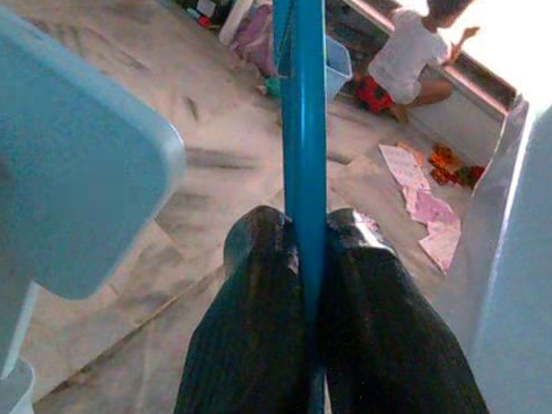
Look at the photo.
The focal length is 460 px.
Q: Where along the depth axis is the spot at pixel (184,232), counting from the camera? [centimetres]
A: Somewhere near 108.8 centimetres.
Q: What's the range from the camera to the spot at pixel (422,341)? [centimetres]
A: Estimated at 6.3 centimetres.
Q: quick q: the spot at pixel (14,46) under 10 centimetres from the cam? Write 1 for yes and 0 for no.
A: 0
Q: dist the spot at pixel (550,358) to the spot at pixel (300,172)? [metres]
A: Around 0.148 metres, point to point.
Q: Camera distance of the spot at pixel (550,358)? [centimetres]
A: The spot at pixel (550,358) sits about 17.3 centimetres away.
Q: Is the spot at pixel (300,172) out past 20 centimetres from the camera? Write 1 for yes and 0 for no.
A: 0
